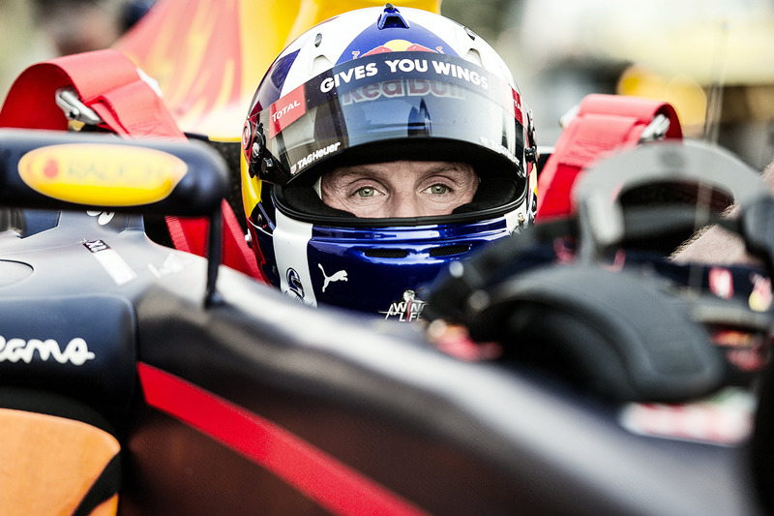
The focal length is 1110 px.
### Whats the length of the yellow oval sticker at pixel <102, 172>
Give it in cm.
I'd put the yellow oval sticker at pixel <102, 172> at 10.7 cm.

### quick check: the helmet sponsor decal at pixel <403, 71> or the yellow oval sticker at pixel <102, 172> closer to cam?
Should be the yellow oval sticker.

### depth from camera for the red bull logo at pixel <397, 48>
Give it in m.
Depth: 1.113 m.

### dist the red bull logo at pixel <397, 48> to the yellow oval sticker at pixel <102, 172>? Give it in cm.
Approximately 46.1 cm.

